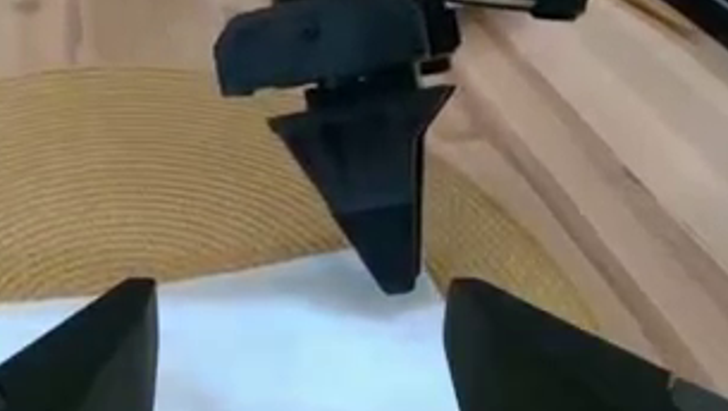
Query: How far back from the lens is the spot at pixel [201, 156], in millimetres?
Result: 365
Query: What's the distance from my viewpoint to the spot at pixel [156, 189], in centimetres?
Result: 34.2
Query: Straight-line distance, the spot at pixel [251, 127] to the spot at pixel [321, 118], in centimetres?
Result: 12.3
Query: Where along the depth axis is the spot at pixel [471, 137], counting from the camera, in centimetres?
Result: 41.3
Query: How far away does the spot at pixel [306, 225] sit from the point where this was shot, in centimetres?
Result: 34.2
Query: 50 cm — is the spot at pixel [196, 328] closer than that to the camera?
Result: Yes
